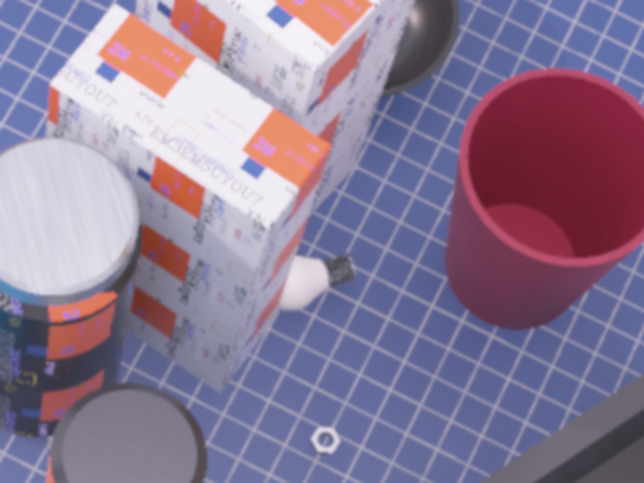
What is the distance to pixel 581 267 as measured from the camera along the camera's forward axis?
0.941 m

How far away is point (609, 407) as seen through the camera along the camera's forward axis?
0.946m

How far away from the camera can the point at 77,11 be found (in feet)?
3.486

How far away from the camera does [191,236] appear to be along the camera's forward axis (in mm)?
896

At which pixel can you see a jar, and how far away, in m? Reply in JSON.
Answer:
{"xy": [43, 280], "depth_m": 0.851}

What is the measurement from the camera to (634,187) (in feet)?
3.232

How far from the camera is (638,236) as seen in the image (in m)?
0.946

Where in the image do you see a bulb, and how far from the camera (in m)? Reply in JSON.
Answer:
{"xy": [314, 280], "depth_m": 1.011}

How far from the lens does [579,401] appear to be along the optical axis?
1.026 metres

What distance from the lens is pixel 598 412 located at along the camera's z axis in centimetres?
94.4
